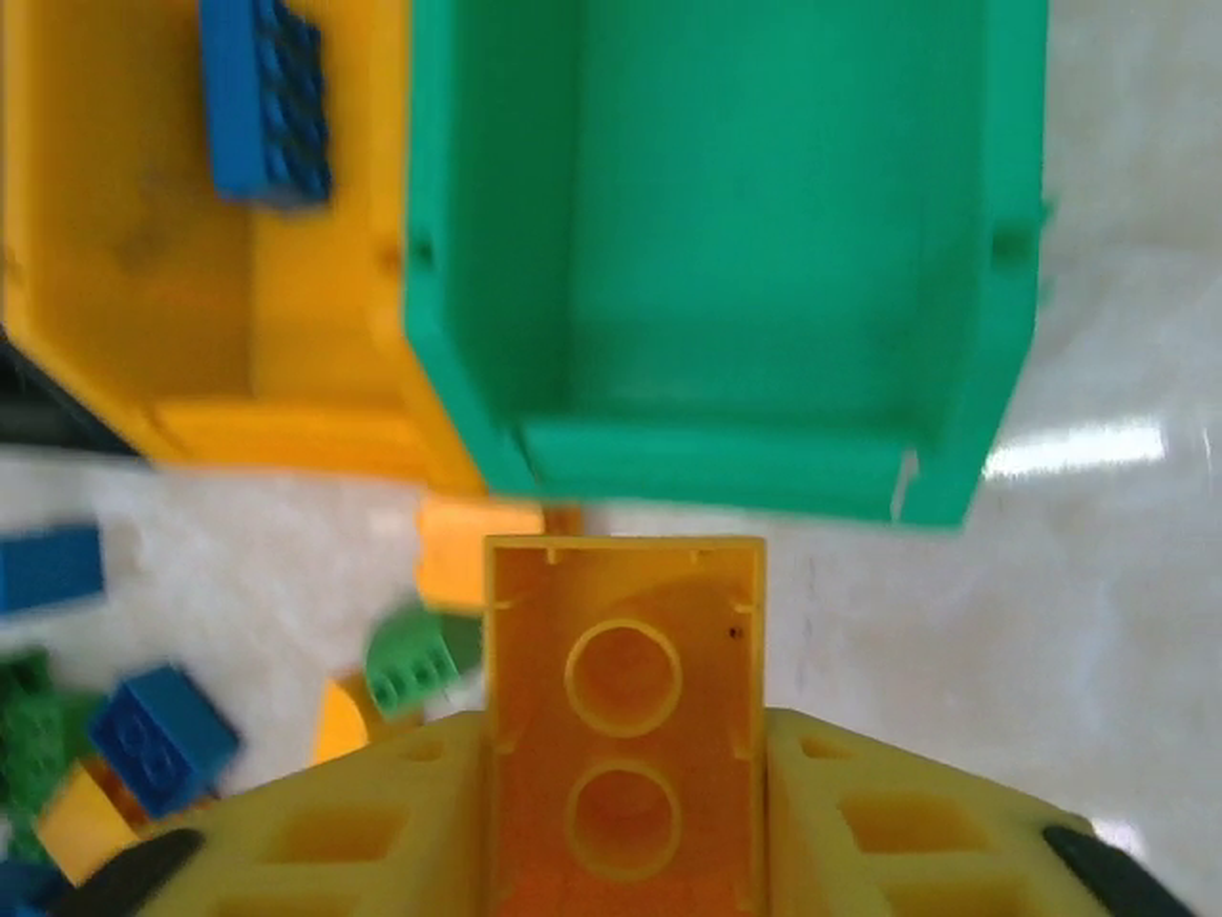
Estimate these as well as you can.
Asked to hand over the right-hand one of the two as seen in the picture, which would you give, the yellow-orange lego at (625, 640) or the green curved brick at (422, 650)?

the yellow-orange lego

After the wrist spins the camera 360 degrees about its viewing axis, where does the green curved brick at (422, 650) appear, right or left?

left

